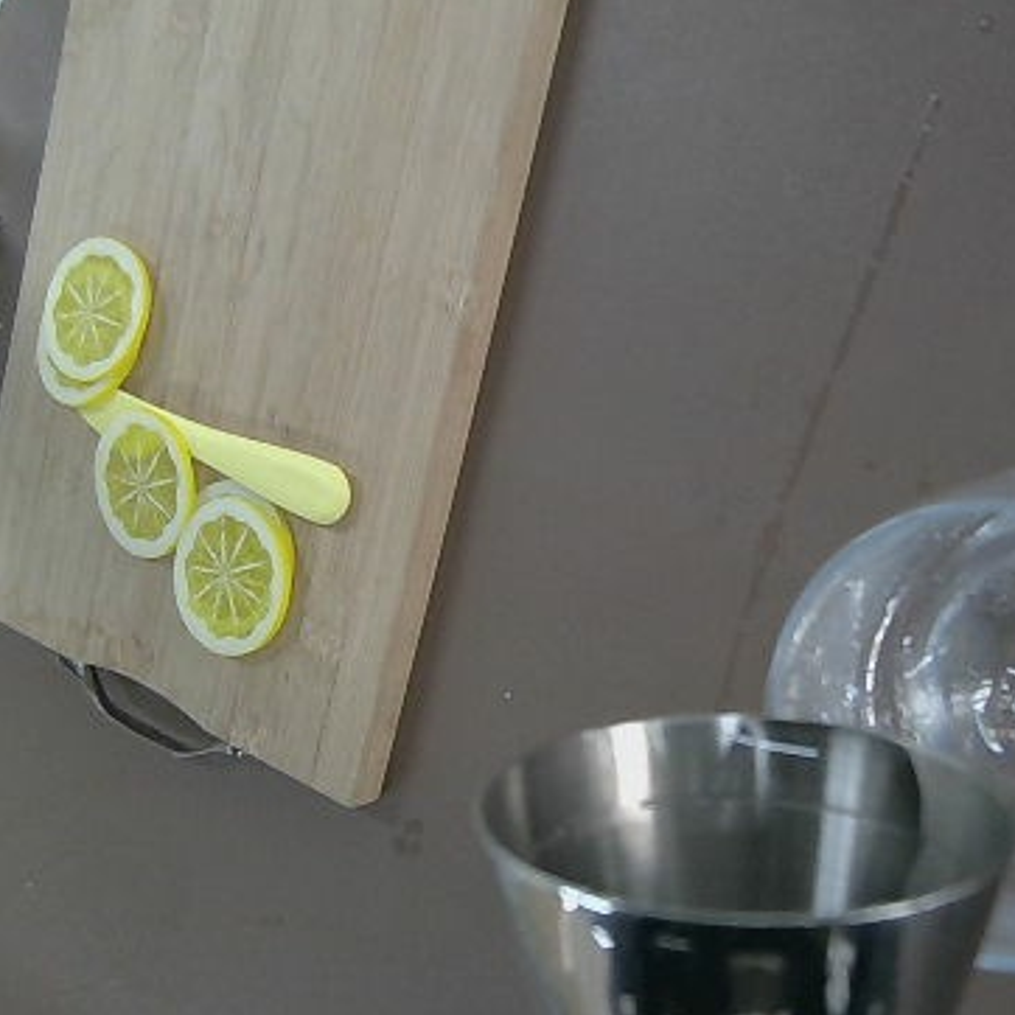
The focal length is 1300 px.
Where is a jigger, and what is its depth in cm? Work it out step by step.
Position in the image: (691, 1010)
Edges: (531, 968), (968, 968)
Apparent size = 968 − 531 = 437 px
Physical size ≈ 5.1 cm
Depth = focal length × physical size ÷ apparent size = 1300 × 5.1 ÷ 437 = 15.2 cm
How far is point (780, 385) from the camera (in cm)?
39.7
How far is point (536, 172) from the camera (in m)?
0.441
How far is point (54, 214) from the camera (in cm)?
54.5
